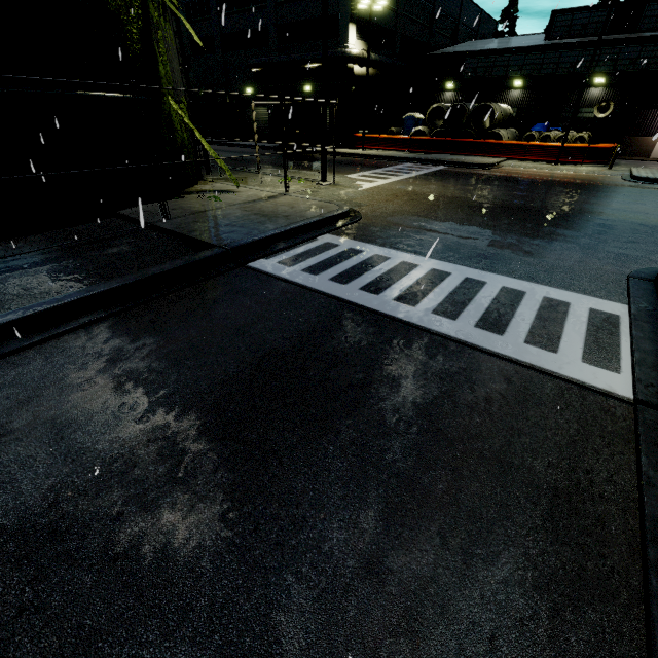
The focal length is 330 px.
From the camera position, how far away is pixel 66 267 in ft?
21.1

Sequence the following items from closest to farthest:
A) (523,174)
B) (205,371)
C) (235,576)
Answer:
(235,576) → (205,371) → (523,174)

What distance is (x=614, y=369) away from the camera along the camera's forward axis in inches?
167

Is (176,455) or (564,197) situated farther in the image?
(564,197)

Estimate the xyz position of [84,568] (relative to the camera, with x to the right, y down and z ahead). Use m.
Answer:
(-1.71, 1.67, 2.30)

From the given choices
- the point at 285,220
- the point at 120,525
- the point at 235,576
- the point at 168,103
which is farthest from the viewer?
the point at 168,103

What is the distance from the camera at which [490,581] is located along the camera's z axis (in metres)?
2.27

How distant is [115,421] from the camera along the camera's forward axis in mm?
3404

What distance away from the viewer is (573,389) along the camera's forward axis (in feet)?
12.8

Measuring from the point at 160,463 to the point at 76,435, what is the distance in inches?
39.5

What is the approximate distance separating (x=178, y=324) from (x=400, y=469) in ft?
12.5

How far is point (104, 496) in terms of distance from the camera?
2.74 meters

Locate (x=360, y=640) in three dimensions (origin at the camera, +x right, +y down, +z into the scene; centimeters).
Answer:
(19, 190, 201)

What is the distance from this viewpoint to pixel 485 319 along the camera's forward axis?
5258mm

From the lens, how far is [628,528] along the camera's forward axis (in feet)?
8.46

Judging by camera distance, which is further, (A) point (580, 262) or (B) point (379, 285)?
(A) point (580, 262)

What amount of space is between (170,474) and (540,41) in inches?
1669

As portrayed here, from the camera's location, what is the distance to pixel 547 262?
7.40 metres

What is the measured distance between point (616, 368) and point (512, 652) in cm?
375

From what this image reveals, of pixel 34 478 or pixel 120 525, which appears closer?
pixel 120 525

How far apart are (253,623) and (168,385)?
259 centimetres

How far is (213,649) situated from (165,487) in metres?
1.23

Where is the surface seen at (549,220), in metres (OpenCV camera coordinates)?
(7.06, -3.47, 10.53)
